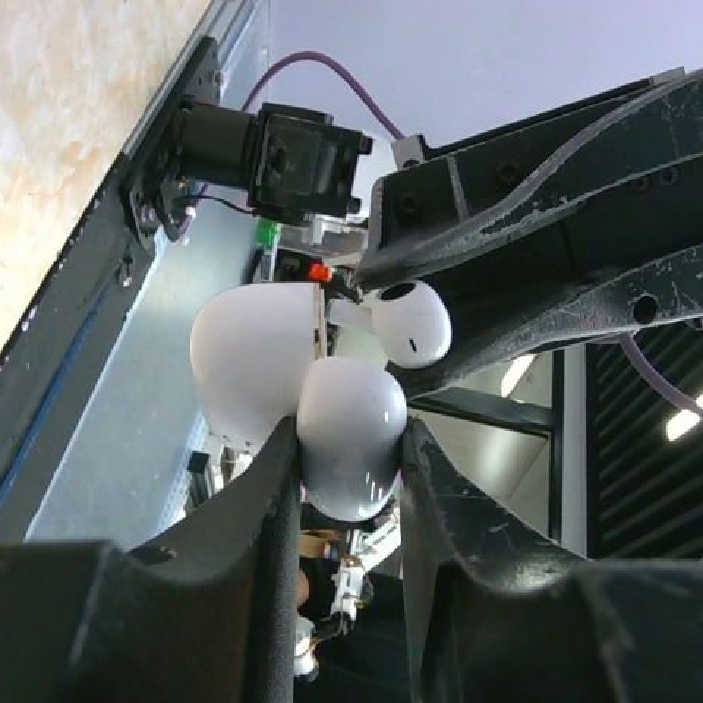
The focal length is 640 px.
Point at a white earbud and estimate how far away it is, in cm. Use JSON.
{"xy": [355, 410], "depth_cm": 12.3}
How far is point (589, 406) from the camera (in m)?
4.616
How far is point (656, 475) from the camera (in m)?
3.694
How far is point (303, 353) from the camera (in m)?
0.133
